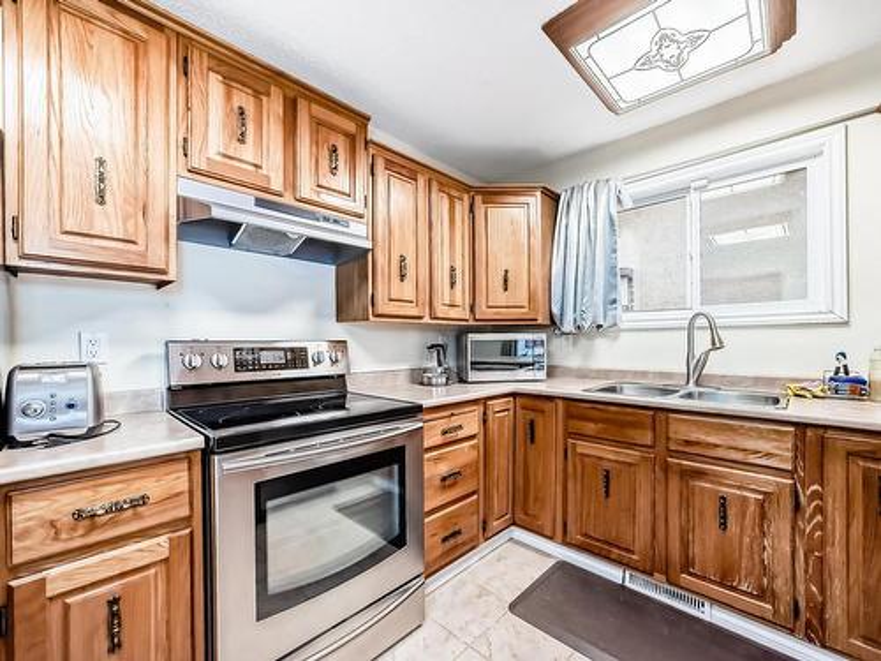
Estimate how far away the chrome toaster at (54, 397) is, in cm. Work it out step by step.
Opposite edges: (4, 402), (102, 402)
True span: about 28.4 cm
Span in the image = 102 - 4 = 98 px
Focal length: about 390 px
Depth = focal length * true span / span in the image = 390 * 28.4 / 98 = 113.0 cm
